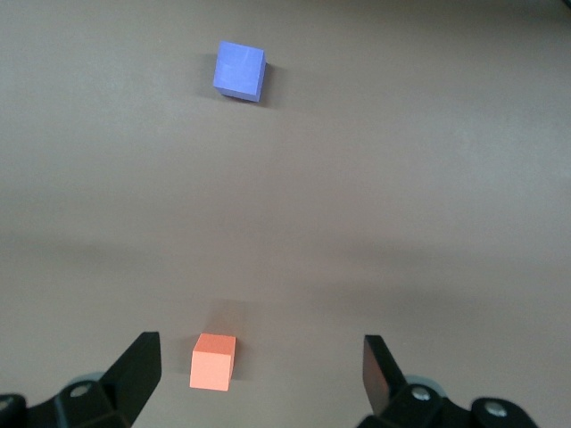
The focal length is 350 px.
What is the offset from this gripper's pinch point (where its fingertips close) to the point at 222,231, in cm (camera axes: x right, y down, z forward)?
(-9.4, -3.4, 39.3)

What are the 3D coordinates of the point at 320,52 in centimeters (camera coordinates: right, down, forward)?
(5.0, -24.6, 51.6)

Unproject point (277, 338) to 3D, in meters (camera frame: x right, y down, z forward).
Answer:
(-0.018, 0.210, 0.589)

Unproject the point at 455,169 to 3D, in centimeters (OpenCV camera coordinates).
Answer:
(26.8, -7.3, 54.9)

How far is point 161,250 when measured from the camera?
0.560 m

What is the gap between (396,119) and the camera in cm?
53.4

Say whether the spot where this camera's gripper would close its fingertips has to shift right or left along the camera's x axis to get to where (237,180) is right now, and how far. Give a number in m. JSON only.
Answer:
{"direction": "left", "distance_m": 0.068}

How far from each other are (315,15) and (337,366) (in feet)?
1.869

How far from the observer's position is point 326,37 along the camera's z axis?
51.3 cm

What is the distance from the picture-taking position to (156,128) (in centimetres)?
53.0

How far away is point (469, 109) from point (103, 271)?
641 mm

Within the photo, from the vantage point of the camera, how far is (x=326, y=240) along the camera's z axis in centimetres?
56.3

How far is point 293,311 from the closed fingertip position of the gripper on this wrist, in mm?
430

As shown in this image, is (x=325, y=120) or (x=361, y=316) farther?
(x=361, y=316)

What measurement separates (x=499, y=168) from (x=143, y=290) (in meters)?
0.613

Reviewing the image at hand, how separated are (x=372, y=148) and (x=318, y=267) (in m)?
0.209

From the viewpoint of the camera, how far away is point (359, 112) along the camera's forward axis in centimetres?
53.2

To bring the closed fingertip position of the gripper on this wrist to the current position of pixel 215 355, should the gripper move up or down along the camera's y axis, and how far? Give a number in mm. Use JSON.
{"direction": "down", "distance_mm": 157}

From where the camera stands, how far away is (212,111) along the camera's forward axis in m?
0.527

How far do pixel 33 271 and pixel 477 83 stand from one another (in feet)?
2.531

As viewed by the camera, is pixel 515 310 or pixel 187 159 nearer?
pixel 187 159

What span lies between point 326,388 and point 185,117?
0.514 m

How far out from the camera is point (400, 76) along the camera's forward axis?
1.720 feet

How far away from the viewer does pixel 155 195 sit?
0.546 m
